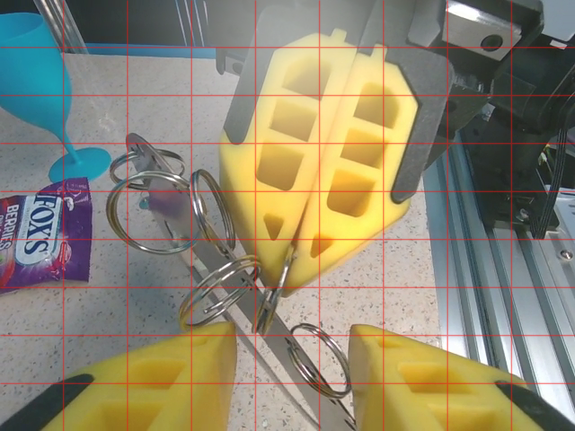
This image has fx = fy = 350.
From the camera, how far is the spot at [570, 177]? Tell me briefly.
Close to 396mm.
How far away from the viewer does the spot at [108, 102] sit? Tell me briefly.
About 551mm from the camera.
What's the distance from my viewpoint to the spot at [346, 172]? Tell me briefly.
Around 86mm.
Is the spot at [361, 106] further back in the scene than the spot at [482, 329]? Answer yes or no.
no
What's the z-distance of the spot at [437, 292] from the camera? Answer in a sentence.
The spot at [437, 292] sits about 312mm away.
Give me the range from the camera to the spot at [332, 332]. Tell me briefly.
287mm or so.
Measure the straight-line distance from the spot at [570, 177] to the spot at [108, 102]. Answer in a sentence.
The distance is about 642mm.
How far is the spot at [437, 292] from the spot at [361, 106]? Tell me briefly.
Around 266mm.
